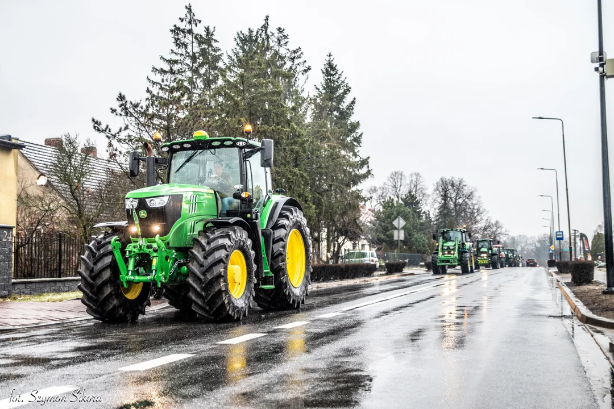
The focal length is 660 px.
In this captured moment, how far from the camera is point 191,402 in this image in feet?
16.3

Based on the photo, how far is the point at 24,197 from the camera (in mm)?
26844

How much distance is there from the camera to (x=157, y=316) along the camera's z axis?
1223 centimetres

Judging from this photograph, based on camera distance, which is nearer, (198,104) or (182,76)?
(198,104)

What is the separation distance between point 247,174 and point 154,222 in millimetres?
2348

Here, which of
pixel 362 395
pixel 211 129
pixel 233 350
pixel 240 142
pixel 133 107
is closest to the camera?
pixel 362 395

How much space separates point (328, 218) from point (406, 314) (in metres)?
24.1

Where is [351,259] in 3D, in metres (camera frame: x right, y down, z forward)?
(3.40, 4.18, 50.62)

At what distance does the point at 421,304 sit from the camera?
49.9 feet

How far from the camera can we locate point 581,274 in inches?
922

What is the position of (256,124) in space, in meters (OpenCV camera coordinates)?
(-2.21, -3.50, 28.88)

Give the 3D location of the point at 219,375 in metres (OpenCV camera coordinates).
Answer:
(-0.80, 1.56, 6.03)

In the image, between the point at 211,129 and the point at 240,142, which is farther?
the point at 211,129

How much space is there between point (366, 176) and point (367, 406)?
4257 cm

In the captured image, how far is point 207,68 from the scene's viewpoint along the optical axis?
4259 centimetres

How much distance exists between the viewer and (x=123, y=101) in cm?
2006

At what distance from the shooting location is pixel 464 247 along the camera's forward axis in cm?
4447

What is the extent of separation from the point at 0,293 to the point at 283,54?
87.1ft

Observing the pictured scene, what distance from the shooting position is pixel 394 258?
62125 millimetres

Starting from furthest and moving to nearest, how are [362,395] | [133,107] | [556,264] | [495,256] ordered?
[495,256]
[556,264]
[133,107]
[362,395]

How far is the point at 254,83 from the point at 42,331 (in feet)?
64.5

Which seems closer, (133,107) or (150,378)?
(150,378)

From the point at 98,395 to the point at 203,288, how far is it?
4903 mm
